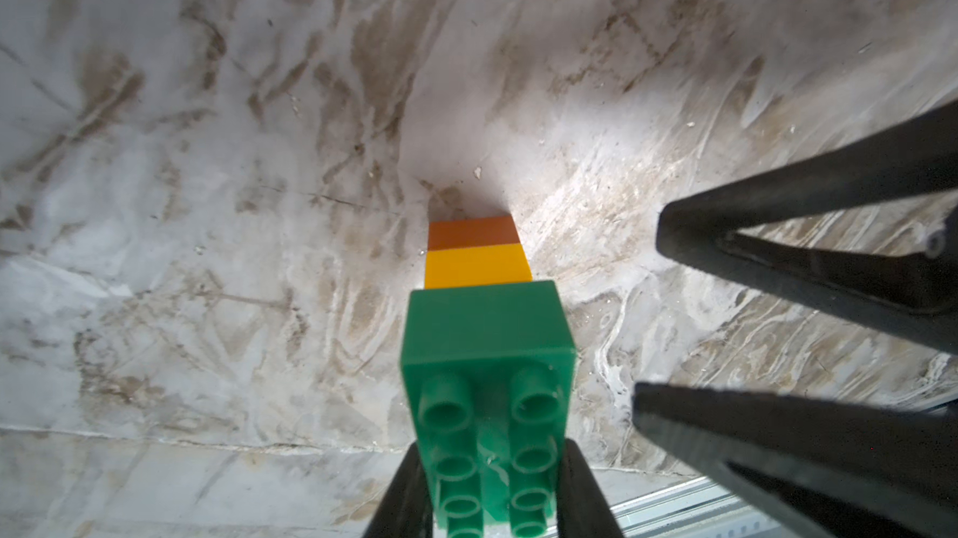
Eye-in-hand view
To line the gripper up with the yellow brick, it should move 0.0 in to the right and 1.4 in up.
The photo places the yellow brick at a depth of 4.4 in.
